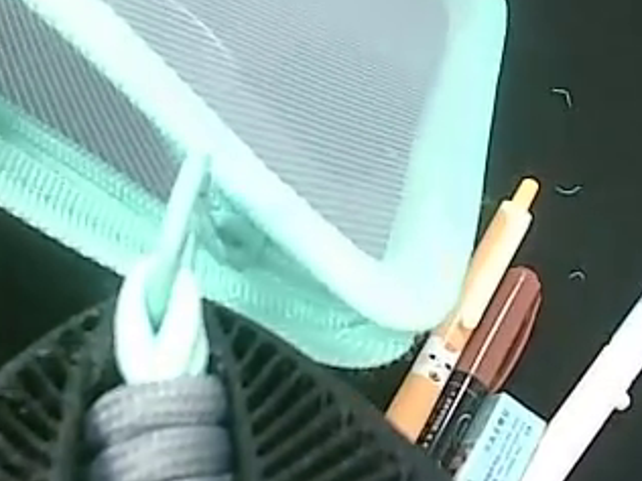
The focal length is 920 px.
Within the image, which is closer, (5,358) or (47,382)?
(47,382)

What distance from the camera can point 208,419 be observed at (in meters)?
0.113

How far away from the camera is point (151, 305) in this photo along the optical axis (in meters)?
0.127

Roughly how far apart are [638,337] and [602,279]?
2.1cm

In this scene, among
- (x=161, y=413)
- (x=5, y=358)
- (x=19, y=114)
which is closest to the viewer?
(x=161, y=413)

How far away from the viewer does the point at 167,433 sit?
10.9cm

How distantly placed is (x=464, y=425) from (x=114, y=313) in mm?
172

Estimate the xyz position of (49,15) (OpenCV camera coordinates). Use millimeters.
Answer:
(-38, -32, 127)

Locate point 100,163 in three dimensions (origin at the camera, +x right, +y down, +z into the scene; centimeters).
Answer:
(-3.9, -1.4, 16.0)

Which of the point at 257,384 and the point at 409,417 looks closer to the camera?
the point at 257,384

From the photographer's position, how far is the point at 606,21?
13.11 inches

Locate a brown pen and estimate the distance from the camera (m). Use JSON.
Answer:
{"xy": [494, 341], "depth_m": 0.288}

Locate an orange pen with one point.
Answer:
(474, 266)

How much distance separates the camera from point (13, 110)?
0.165m

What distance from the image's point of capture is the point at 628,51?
0.332 meters

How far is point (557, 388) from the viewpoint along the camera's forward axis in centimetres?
29.0

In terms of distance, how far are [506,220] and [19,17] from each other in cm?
17.9

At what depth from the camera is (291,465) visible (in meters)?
0.102

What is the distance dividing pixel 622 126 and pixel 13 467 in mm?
270
